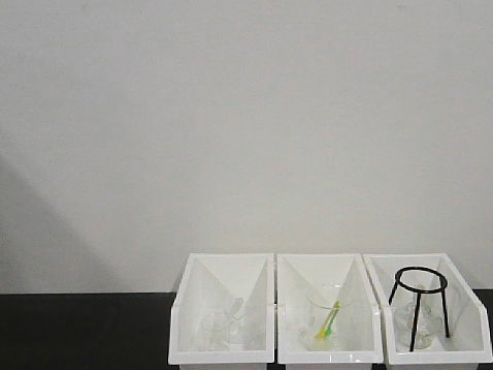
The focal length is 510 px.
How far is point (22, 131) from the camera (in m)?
0.885
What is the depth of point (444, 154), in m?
0.920
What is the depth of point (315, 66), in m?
0.851
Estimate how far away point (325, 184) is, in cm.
93.7
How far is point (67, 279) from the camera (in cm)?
101.0
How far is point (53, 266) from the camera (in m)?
0.998
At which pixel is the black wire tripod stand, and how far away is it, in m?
(398, 284), 0.927 m
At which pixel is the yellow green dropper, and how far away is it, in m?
(325, 332), 0.860 m
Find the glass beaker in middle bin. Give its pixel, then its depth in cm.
(326, 309), 94.3 cm
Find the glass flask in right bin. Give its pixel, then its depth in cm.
(430, 338), 86.9 cm
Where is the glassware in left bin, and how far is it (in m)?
(227, 331), 0.880 m
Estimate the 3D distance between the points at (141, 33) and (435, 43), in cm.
48.6
